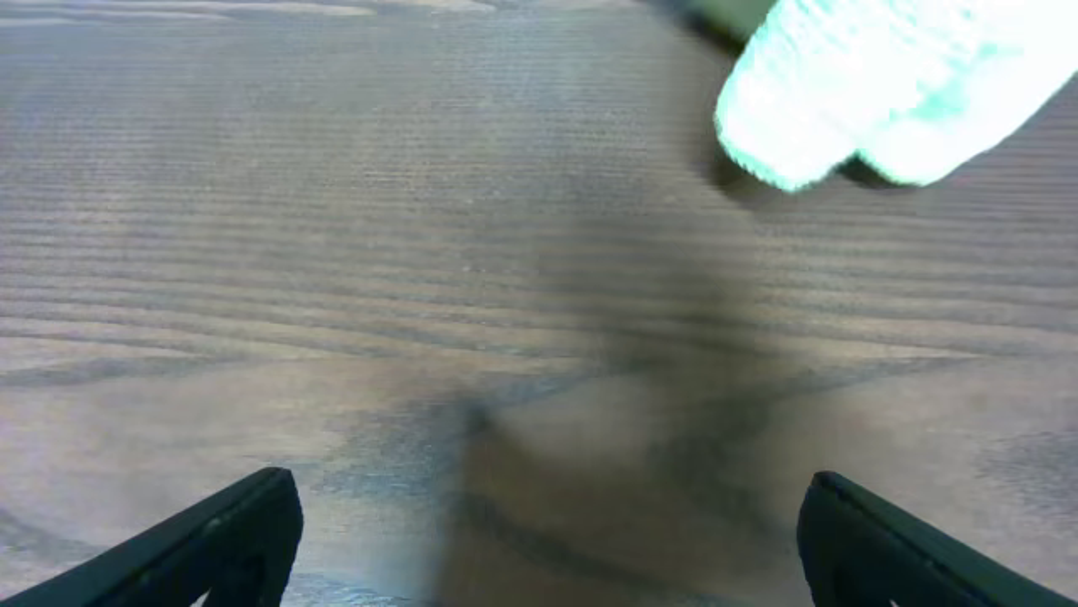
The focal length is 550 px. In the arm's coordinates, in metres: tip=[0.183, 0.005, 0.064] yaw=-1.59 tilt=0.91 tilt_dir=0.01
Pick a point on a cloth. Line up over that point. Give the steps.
Cloth: pixel (896, 83)
Going straight down, the gripper lands at: (550, 530)
Gap right in the image ≈ 0.092 m
Gap up in the image ≈ 0.103 m
Image right, in the arm's axes = (cos(yaw), sin(yaw)) = (cos(-1.59), sin(-1.59)) = (-0.019, -1.000)
Image up, in the arm's axes = (-sin(yaw), cos(yaw)) = (1.000, -0.019)
Move = gap right × image right + gap up × image up = 0.092 × (-0.019, -1.000) + 0.103 × (1.000, -0.019) = (0.101, -0.094) m
Target = tip + move = (0.183, 0.005) + (0.101, -0.094) = (0.284, -0.089) m
Distance to move = √(0.101² + (-0.094)²) = 0.138 m
Lined up before moving (within 0.02 m)? 0.138 ≥ 0.02, so no
